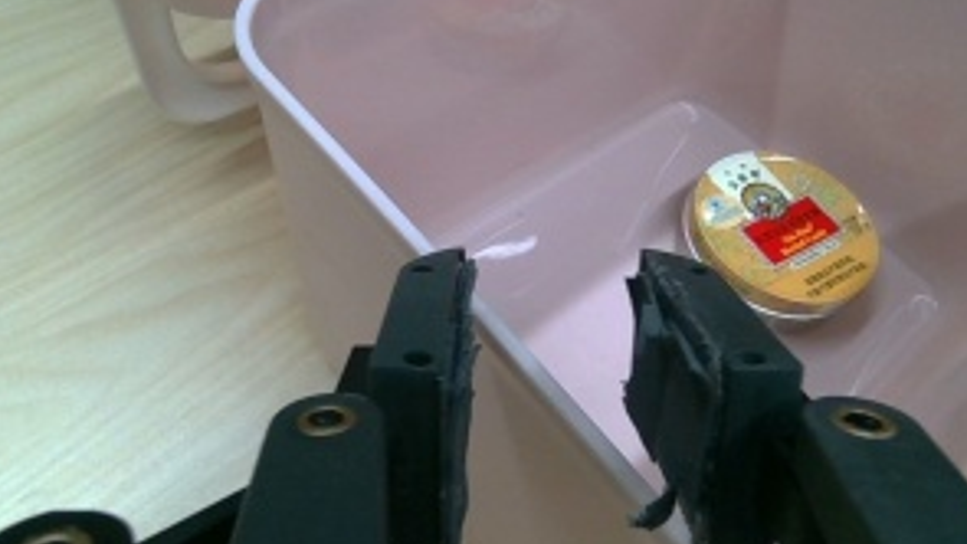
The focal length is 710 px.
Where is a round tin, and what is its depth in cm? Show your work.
Pixel: (778, 221)
Edge pixels: (709, 167), (854, 295)
Size in pixels = √((854 - 709)² + (295 - 167)²) = 193 px
Real size ≈ 6.9 cm
Distance from the camera = focal length × real size / size in pixels = 710 × 6.9 / 193 = 25.4 cm
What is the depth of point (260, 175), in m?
0.277
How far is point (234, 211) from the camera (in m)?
0.266
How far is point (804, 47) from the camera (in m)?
0.274
